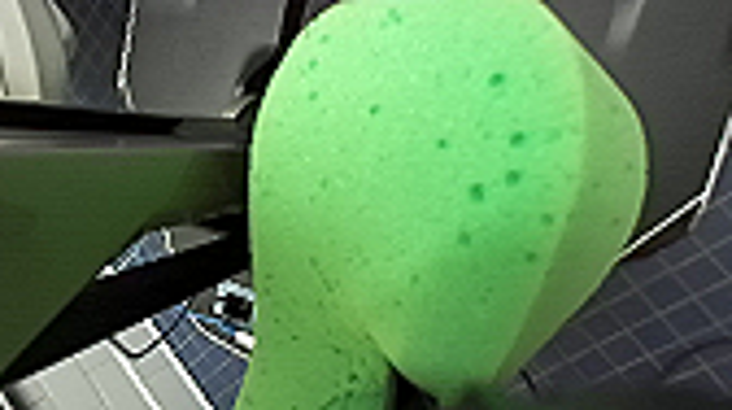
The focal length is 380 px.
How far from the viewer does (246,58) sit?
445 mm

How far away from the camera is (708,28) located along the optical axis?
31.1 cm

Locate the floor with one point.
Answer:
(655, 311)

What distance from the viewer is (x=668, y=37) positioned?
1.046 ft

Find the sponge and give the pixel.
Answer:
[437,198]

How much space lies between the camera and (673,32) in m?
0.318

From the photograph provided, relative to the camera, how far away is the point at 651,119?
0.327m
